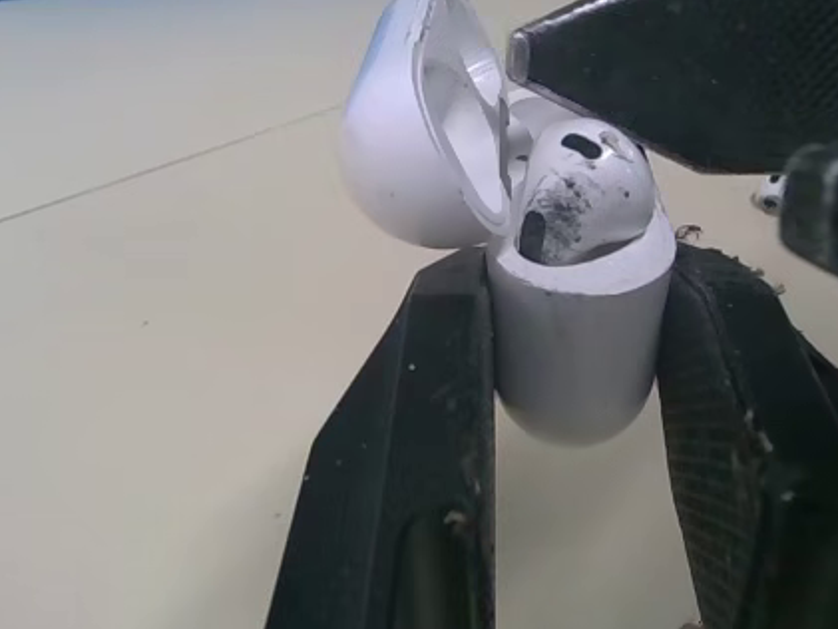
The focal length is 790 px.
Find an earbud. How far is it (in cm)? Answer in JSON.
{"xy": [586, 196], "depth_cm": 7.7}
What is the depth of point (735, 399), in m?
0.064
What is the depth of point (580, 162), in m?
0.078
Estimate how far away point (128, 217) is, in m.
0.250
